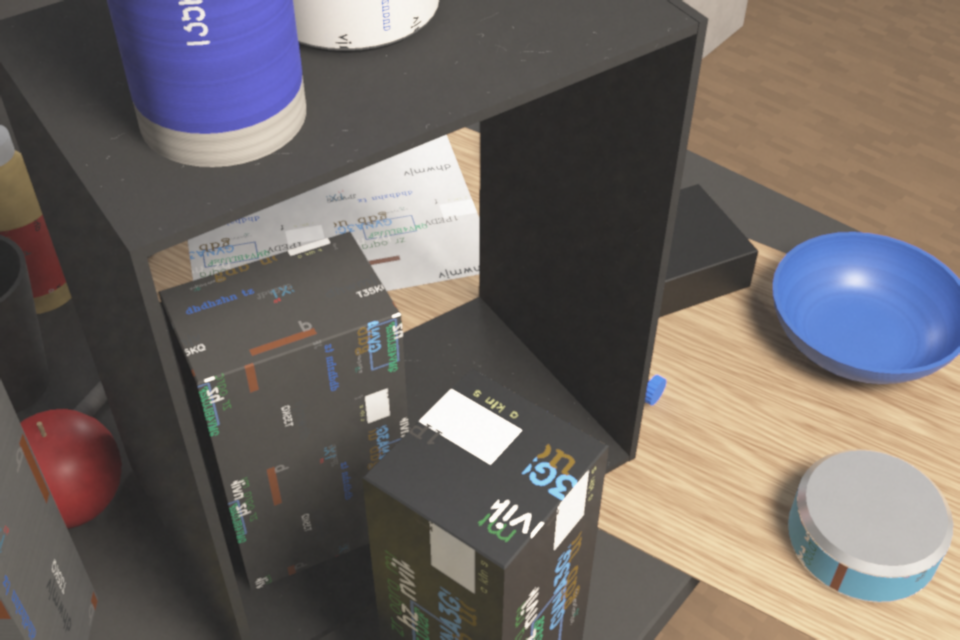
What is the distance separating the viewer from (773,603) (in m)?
0.66

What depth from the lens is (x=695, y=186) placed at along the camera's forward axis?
844 mm

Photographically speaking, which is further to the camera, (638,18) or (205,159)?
(638,18)

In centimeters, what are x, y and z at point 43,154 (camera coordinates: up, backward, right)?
(6.7, -48.0, -17.7)

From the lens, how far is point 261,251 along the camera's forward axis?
0.85 m

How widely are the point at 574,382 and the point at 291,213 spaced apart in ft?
0.88

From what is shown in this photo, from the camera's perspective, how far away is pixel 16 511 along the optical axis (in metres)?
0.54

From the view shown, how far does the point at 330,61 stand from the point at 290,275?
12.9cm

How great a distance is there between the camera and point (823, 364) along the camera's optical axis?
74.1 cm

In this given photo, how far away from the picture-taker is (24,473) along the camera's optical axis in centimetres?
54.8

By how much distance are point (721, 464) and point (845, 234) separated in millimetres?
198

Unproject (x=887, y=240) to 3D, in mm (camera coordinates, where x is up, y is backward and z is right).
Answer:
(54, -804, 277)

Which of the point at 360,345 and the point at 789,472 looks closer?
the point at 360,345

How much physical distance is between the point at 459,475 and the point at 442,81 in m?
0.16

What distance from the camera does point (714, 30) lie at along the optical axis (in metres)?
2.43

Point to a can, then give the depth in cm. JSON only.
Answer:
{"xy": [870, 525], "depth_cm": 64.9}

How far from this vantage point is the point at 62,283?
31.63 inches

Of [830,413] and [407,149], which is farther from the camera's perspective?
[830,413]
